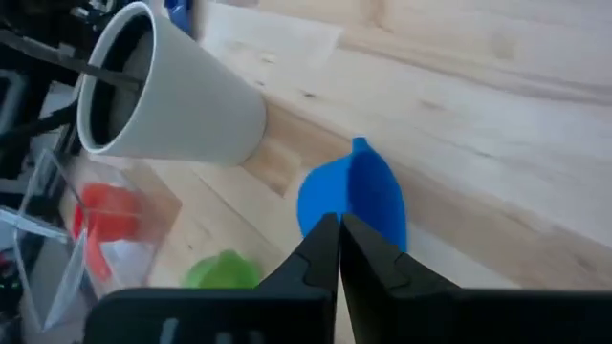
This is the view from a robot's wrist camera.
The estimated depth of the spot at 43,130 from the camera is 60.7 centimeters.
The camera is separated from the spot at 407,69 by 25.2 centimeters.
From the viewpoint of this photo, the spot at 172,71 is 23.2 centimeters away.
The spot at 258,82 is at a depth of 35.4 centimeters.
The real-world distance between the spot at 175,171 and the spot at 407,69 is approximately 32.3 centimeters.
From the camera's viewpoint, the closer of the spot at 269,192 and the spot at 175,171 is the spot at 269,192.
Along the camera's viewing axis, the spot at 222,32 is 41.5 centimeters out.
